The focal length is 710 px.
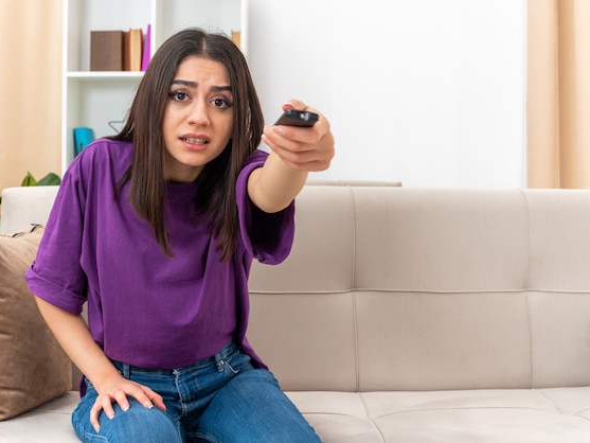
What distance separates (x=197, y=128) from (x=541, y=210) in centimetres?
96

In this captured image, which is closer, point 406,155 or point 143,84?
point 143,84

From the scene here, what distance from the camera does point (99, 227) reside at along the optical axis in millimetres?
1268

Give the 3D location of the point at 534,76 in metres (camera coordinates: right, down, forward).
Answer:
(0.95, -0.57, 2.84)

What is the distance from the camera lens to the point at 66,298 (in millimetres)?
1247

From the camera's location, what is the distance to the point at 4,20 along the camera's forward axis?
316cm

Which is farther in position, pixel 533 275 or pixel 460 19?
pixel 460 19

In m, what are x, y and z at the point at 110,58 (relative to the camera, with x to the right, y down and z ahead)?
(-0.80, -0.70, 3.07)

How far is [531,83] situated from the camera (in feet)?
9.36

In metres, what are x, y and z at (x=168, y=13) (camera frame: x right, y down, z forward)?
(-0.56, -0.92, 3.14)

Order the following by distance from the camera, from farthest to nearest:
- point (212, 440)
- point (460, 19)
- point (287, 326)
point (460, 19) > point (287, 326) > point (212, 440)

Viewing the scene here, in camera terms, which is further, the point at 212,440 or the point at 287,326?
the point at 287,326

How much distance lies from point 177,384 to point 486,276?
2.77 feet

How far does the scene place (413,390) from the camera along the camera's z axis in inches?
66.3

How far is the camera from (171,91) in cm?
126

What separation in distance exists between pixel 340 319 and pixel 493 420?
42cm

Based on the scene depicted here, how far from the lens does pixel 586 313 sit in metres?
1.75

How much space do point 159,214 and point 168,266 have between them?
0.10m

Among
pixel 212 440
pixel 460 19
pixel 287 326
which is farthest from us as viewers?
pixel 460 19

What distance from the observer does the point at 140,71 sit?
10.0 feet

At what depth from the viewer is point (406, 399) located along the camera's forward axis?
1603mm

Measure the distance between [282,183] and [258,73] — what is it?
214cm

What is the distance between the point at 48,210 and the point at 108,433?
742 mm
